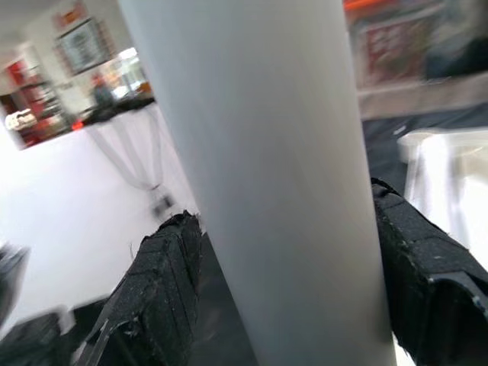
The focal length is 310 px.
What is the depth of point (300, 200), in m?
0.06
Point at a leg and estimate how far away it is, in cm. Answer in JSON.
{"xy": [258, 152], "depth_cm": 5.4}
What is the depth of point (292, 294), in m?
0.06
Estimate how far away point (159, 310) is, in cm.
6.4
